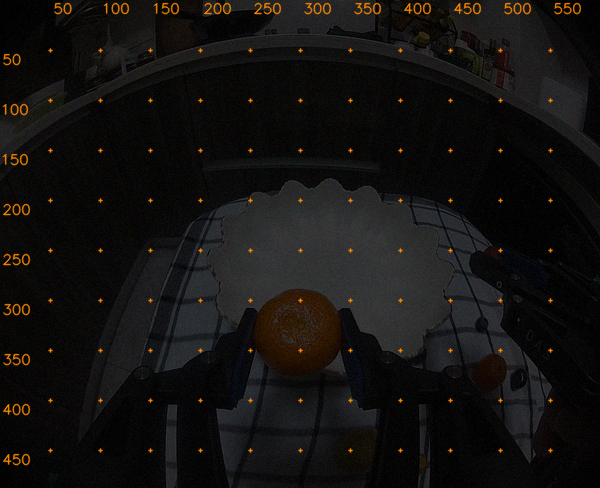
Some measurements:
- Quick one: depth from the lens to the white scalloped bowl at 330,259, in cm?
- 32.0 centimetres, roughly.
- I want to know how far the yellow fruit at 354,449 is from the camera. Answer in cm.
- About 13.4 centimetres from the camera.
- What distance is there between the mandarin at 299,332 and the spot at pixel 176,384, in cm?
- 5.3 centimetres
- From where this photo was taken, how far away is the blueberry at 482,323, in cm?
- Looks like 22.9 centimetres.
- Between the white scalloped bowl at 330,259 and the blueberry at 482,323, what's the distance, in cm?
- My estimate is 24.1 centimetres.
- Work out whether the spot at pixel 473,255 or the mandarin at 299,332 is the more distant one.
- The spot at pixel 473,255 is further.
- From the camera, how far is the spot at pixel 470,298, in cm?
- Somewhere near 27.0 centimetres.
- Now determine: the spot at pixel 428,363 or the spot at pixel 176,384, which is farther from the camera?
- I think the spot at pixel 428,363.
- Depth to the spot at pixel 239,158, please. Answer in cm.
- That's 67.4 centimetres.
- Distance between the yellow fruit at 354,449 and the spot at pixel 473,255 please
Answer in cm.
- About 18.0 centimetres apart.
